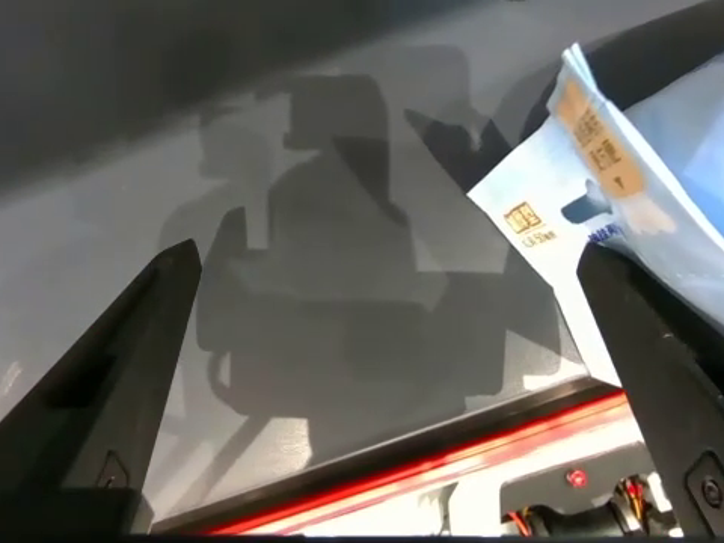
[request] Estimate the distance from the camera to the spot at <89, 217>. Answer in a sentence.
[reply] I'd say 184 mm.
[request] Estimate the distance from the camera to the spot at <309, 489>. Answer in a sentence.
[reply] I'd say 168 mm.
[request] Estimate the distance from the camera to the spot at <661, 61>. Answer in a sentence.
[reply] I'd say 170 mm.
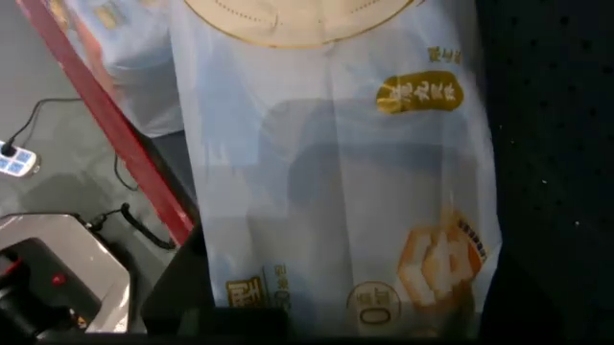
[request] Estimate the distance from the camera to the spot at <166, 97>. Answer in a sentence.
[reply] I'd say 214 mm.
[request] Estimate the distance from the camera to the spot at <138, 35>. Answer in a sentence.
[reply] I'd say 172 mm.
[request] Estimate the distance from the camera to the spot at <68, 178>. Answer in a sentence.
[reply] I'd say 1073 mm.
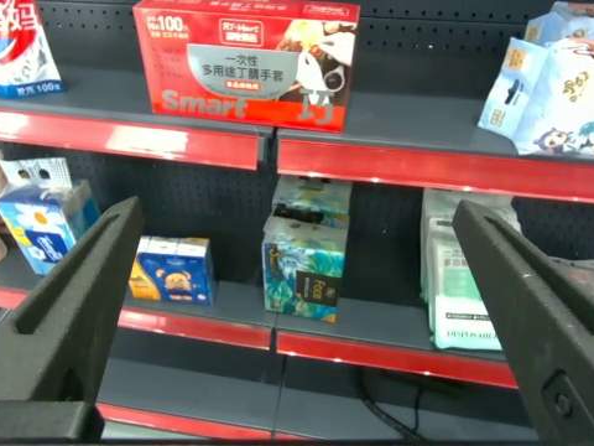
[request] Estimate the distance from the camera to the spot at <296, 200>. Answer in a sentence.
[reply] I'd say 706 mm.
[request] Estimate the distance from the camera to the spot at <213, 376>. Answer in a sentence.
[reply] I'd say 1013 mm.
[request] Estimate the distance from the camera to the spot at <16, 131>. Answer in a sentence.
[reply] I'd say 500 mm.
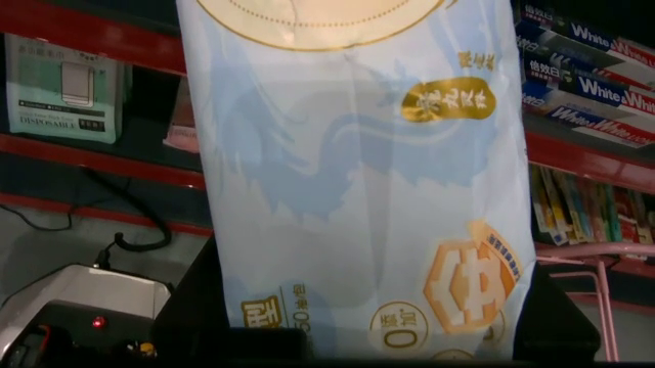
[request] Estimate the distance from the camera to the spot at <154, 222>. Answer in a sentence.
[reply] I'd say 1072 mm.
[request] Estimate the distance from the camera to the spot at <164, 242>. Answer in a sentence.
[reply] I'd say 1112 mm.
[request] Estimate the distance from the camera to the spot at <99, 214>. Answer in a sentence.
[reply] I'd say 1047 mm.
